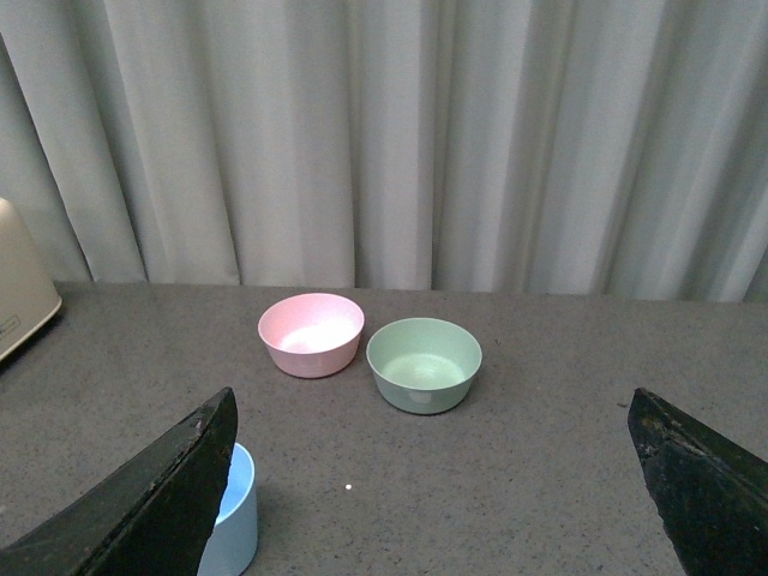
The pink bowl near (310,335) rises 1.7 in from the table.
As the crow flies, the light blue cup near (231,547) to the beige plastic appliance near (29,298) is 17.5 in.
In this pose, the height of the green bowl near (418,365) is 1.7 in.
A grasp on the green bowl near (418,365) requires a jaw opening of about 4.5 in.
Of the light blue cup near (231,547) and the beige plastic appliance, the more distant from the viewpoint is the beige plastic appliance.
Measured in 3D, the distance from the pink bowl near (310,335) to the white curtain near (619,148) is 17.8 in.
